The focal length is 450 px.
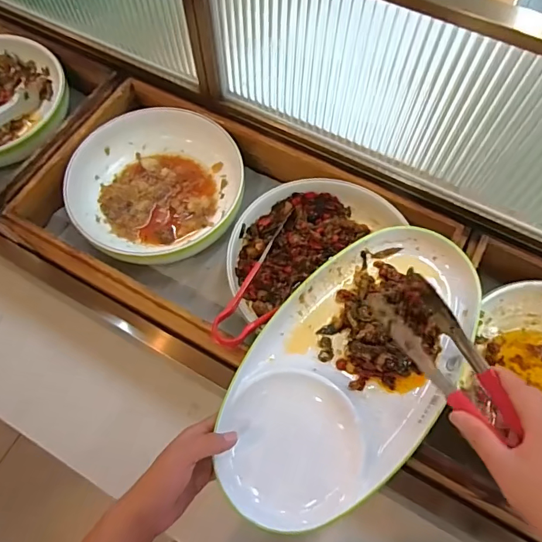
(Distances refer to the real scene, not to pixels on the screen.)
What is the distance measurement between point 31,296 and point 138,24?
61.1 centimetres

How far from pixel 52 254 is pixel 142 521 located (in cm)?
35.9

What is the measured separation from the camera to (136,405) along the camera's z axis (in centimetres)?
69.3

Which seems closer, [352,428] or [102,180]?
[352,428]

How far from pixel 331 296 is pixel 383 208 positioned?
16.5 centimetres

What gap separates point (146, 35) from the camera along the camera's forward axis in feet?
3.19

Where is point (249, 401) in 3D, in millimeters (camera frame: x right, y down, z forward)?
(-23, 139, 474)

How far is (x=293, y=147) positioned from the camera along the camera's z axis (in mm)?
640

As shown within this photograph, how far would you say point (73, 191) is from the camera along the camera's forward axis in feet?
2.03

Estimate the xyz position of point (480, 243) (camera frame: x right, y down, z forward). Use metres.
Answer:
(0.267, -0.035, 0.567)

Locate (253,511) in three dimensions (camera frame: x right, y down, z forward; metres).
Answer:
(-0.017, 0.229, 0.424)

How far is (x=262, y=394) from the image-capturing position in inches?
18.81

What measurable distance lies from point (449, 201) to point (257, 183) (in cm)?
28.5

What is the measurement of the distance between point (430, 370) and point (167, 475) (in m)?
0.26

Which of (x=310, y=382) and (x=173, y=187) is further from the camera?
(x=173, y=187)

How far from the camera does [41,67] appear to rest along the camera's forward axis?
29.77 inches

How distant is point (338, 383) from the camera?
484mm

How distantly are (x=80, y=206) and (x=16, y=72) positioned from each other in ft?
1.06

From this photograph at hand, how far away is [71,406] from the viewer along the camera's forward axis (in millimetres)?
651

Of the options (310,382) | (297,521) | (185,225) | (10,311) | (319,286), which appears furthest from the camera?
(10,311)

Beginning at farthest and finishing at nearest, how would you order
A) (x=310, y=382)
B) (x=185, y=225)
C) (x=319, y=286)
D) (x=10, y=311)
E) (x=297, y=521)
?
(x=10, y=311) > (x=185, y=225) > (x=319, y=286) > (x=310, y=382) > (x=297, y=521)

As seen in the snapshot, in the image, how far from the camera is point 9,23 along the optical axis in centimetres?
76.4

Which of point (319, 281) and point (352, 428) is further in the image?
point (319, 281)
